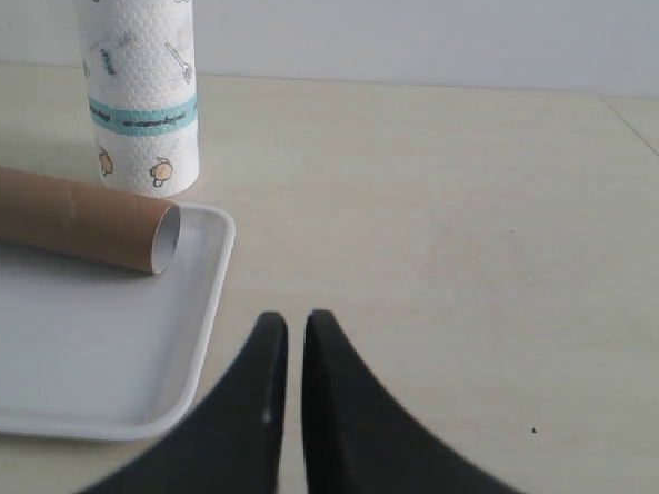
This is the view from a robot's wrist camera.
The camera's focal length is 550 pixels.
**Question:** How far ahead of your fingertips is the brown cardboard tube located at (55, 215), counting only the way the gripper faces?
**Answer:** 9.1 inches.

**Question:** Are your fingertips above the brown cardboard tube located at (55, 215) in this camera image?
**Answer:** No.

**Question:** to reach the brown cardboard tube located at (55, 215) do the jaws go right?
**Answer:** No

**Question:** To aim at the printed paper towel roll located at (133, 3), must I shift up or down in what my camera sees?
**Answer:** I'd say up.

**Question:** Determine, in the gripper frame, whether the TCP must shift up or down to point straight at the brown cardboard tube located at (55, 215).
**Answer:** It's down in the gripper's frame.

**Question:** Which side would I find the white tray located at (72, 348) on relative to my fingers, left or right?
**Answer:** Left, as far as I can tell.

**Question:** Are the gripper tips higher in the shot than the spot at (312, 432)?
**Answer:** Yes.

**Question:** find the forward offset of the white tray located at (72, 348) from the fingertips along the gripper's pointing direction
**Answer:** Approx. 6.8 inches.

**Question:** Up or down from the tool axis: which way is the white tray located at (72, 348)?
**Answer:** Shift down.

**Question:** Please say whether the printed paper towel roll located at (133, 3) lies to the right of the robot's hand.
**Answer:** No

